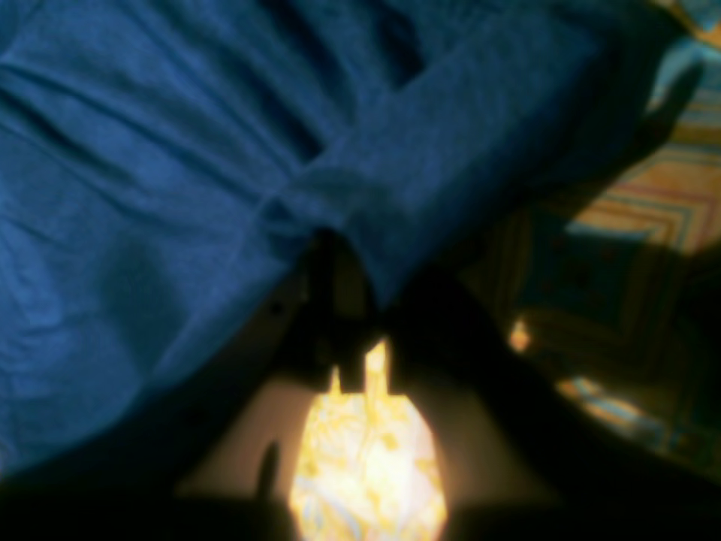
Question: How far off is the surface at column 279, row 339 from whoever took this picture? (in mm)
Answer: Roughly 76 millimeters

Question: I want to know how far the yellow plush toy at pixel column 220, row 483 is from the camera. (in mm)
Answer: The camera can't see the yellow plush toy from here.

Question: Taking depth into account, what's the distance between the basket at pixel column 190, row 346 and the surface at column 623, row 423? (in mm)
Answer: The camera can't see the basket from here.

Question: Quick check: how far is the surface at column 134, row 153 from the surface at column 553, row 95? (in mm)
Answer: Roughly 175 millimeters

Question: How much distance lies between the surface at column 254, row 177 and the cloth at pixel column 112, row 187, point to point? (in mm)
Answer: Roughly 92 millimeters

